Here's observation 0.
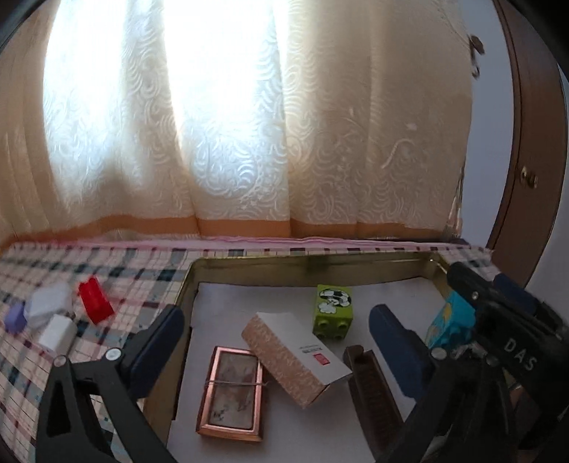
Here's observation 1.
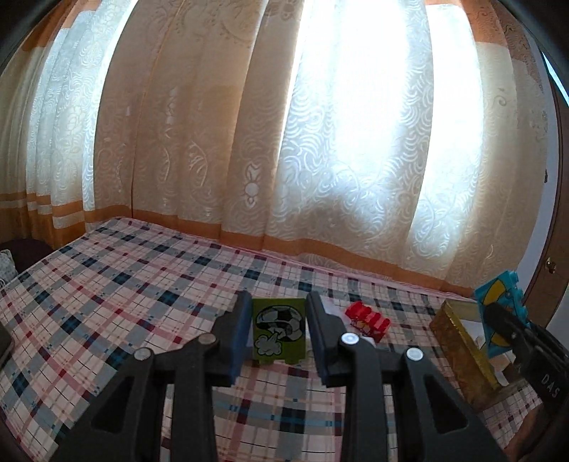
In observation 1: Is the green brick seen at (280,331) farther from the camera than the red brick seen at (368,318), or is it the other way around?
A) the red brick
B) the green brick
A) the red brick
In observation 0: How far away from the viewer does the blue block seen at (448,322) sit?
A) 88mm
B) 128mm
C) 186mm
B) 128mm
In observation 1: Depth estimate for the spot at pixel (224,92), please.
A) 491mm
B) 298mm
B) 298mm
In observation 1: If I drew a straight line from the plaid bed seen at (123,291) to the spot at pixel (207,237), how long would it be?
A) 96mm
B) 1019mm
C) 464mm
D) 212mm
D) 212mm
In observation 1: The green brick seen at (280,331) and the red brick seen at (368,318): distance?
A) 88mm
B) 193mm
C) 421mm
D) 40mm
B) 193mm
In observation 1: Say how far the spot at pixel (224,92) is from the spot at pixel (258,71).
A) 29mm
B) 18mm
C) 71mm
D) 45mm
C) 71mm
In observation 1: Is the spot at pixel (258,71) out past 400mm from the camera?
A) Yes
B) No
B) No
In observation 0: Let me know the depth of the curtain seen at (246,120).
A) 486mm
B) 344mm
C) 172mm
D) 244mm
D) 244mm
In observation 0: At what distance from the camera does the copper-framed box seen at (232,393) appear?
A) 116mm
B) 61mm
A) 116mm
